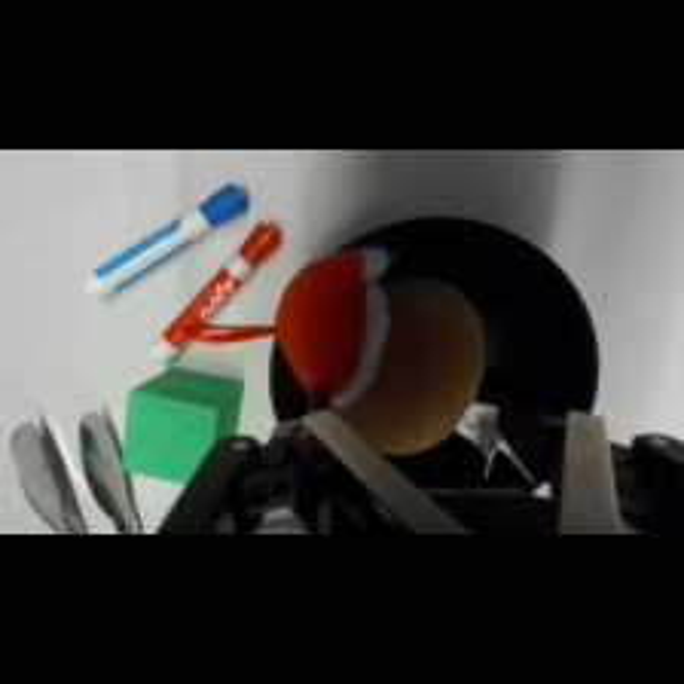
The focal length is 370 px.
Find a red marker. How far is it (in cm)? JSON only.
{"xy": [227, 288], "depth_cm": 24.4}
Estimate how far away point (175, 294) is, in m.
0.262
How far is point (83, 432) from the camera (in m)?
0.264
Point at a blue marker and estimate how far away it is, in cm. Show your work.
Pixel: (169, 242)
Edge pixels: (89, 292), (246, 191)
Size in the image = sqrt((246 - 89)^2 + (292 - 191)^2) = 187 px
Real size ≈ 12.5 cm
Depth = focal length * real size / size in the image = 370 * 12.5 / 187 = 24.7 cm
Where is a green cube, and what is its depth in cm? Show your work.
Pixel: (184, 419)
Edge pixels: (169, 482), (191, 371)
Size in the image = sqrt((191 - 169)^2 + (482 - 371)^2) = 113 px
Real size ≈ 7.4 cm
Depth = focal length * real size / size in the image = 370 * 7.4 / 113 = 24.2 cm
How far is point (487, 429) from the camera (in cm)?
24.3
